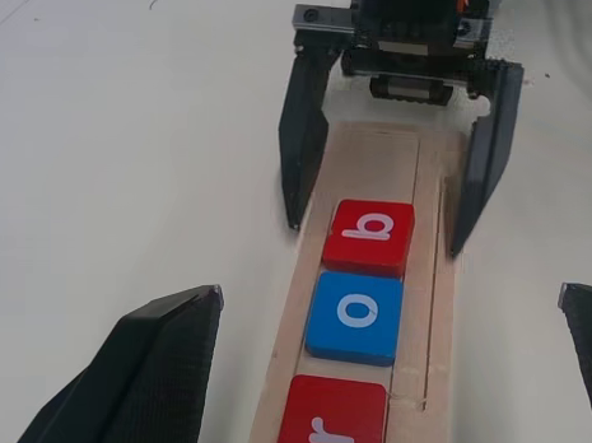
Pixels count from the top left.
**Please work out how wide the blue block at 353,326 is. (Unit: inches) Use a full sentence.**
A gripper closing on the blue block at 353,326 needs an opening of about 1 in.

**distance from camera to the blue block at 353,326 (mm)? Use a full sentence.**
The z-distance from the camera to the blue block at 353,326 is 167 mm.

